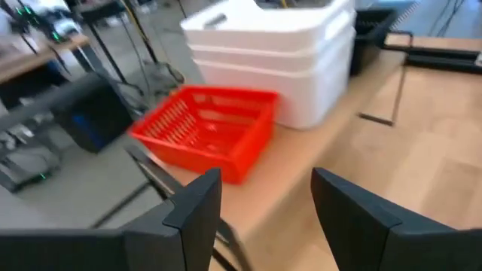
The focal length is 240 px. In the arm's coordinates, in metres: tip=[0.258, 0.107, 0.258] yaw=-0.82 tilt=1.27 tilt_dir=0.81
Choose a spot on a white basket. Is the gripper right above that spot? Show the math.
White basket: pixel (310, 26)
Going straight down, the gripper lands: below the image
Offset right in the image ≈ 0.058 m
Offset up in the image ≈ 0.168 m
Image right, in the arm's axes = (cos(yaw), sin(yaw)) = (cos(-0.82), sin(-0.82)) = (0.682, -0.731)
Image up, in the arm's axes = (-sin(yaw), cos(yaw)) = (0.731, 0.682)
Move = offset right × image right + offset up × image up = 0.058 × (0.682, -0.731) + 0.168 × (0.731, 0.682) = (0.162, 0.072) m
Goal = tip + move = (0.258, 0.107) + (0.162, 0.072) = (0.420, 0.179) m
Length of the move = √(0.162² + 0.072²) = 0.177 m
Lined up (within 0.02 m)? 0.177 ≥ 0.02, so no
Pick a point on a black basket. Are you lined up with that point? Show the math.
Black basket: pixel (369, 37)
Going straight down, the gripper lands: below the image
Offset right in the image ≈ 0.157 m
Offset up in the image ≈ 0.267 m
Image right, in the arm's axes = (cos(yaw), sin(yaw)) = (cos(-0.82), sin(-0.82)) = (0.682, -0.731)
Image up, in the arm's axes = (-sin(yaw), cos(yaw)) = (0.731, 0.682)
Move = offset right × image right + offset up × image up = 0.157 × (0.682, -0.731) + 0.267 × (0.731, 0.682) = (0.302, 0.067) m
Goal = tip + move = (0.258, 0.107) + (0.302, 0.067) = (0.560, 0.174) m
Length of the move = √(0.302² + 0.067²) = 0.309 m
Lined up (within 0.02 m)? 0.309 ≥ 0.02, so no
